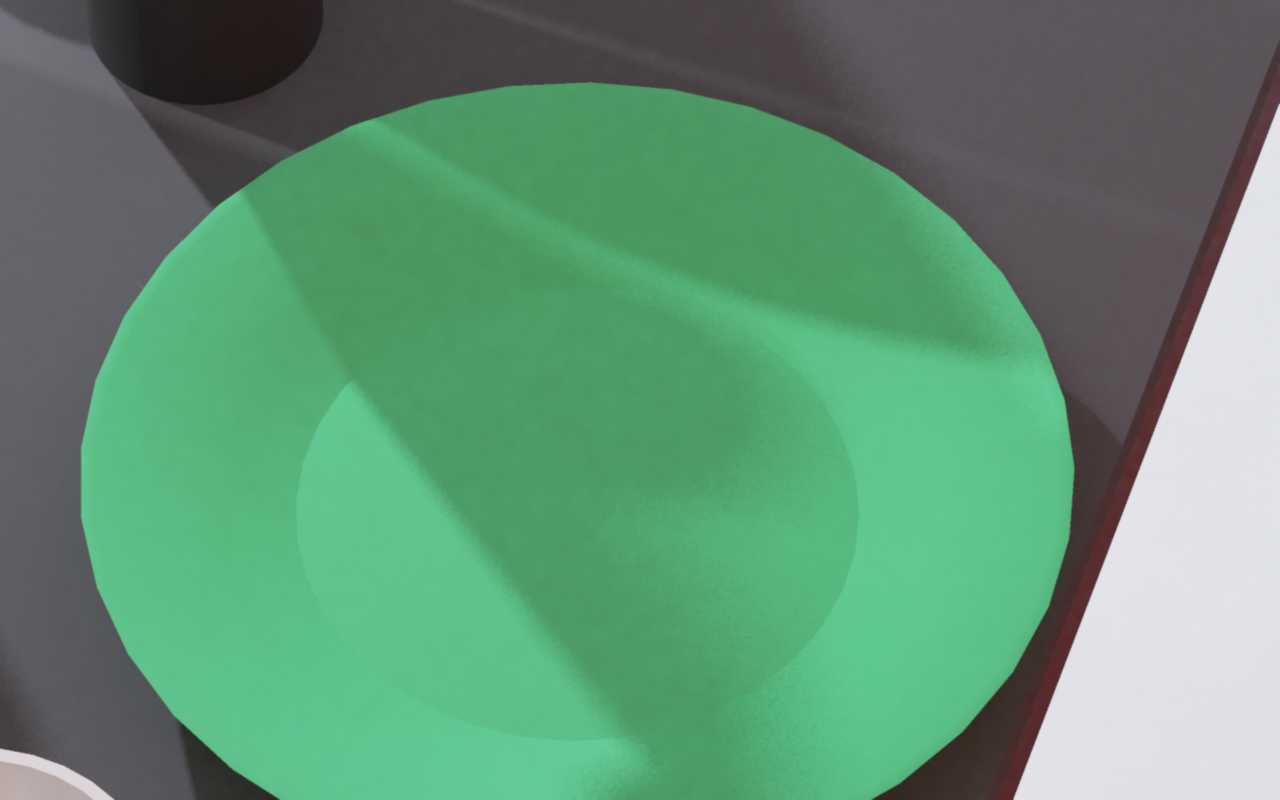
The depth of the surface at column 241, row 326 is 130 centimeters.
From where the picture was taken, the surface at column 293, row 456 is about 129 centimeters away.
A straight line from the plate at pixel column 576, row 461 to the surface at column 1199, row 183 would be 18 centimeters long.
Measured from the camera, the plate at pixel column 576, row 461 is 129 centimeters away.
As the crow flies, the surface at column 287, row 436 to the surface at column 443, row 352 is 5 centimeters.
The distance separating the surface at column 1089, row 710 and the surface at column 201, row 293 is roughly 75 centimeters.
